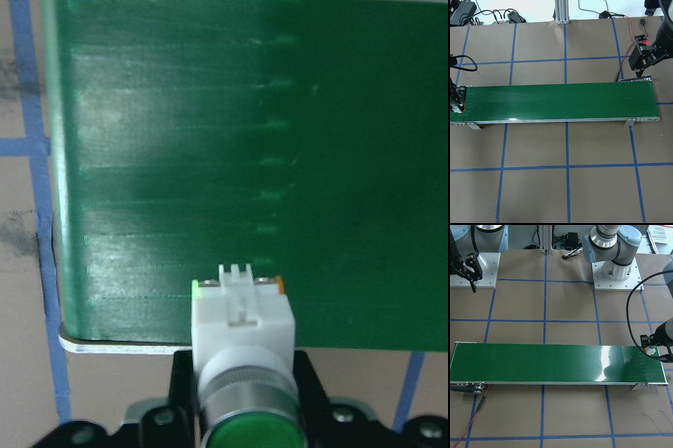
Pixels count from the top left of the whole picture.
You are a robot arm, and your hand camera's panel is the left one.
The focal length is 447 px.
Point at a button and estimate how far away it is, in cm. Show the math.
Position in the image: (242, 361)
Endpoints: (192, 363), (294, 353)
Span in pixels = sqrt((294 - 192)**2 + (363 - 353)**2) = 102 px
True span ~ 3.0 cm
Depth = focal length * true span / span in pixels = 447 * 3.0 / 102 = 13.1 cm
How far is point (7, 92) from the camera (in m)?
0.233
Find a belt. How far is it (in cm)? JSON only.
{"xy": [299, 159], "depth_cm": 17.7}
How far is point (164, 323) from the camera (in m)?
0.205
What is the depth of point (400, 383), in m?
0.309
